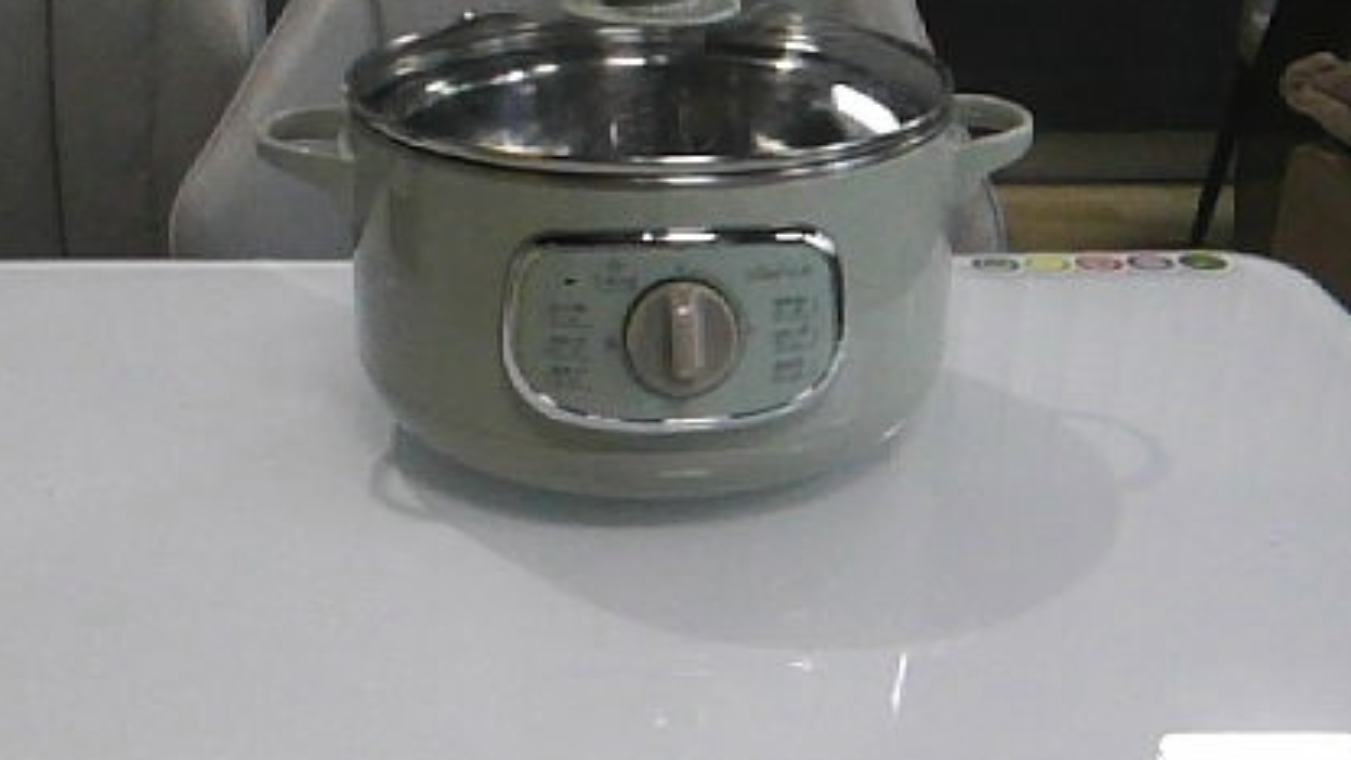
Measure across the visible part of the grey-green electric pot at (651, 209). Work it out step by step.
Physical size: about 25.5 cm
Edges: (348, 78), (931, 378)
Apparent size = sqrt((931 - 348)^2 + (378 - 78)^2) = 656 px
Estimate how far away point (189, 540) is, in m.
0.600
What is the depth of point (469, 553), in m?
0.592
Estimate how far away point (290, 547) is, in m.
0.596
